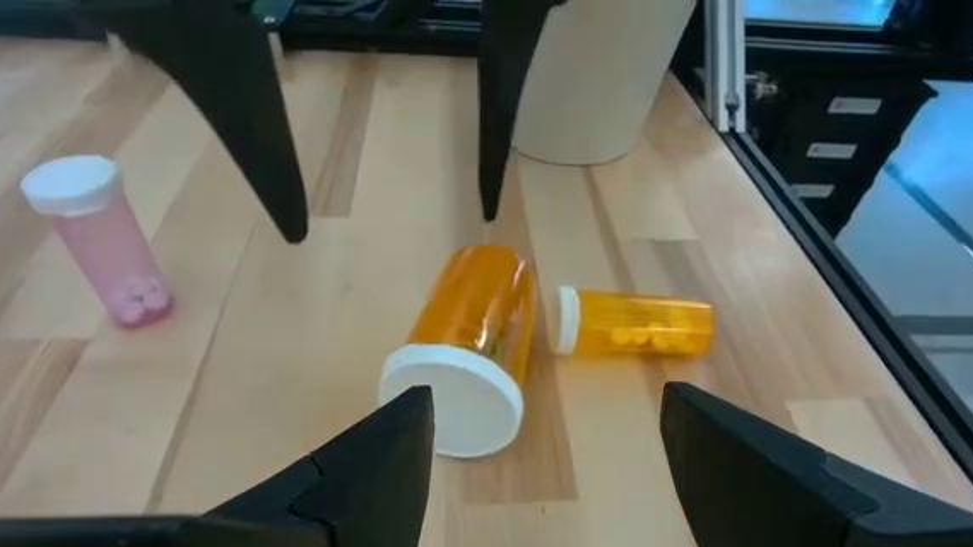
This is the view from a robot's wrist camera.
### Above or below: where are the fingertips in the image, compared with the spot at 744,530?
above

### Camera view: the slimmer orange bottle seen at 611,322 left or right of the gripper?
right

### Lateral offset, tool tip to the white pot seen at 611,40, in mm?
right by 46

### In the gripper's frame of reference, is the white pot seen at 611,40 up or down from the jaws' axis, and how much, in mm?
up by 89

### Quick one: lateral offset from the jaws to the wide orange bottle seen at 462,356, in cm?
left by 2.0

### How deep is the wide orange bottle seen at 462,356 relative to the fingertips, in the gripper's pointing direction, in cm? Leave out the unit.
5.1

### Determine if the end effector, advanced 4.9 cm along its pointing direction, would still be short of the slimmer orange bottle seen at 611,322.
yes

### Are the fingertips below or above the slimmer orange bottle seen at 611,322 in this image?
below

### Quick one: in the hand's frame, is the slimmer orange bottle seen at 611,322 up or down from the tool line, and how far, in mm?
down by 21

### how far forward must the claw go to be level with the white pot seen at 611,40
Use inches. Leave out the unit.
8.2

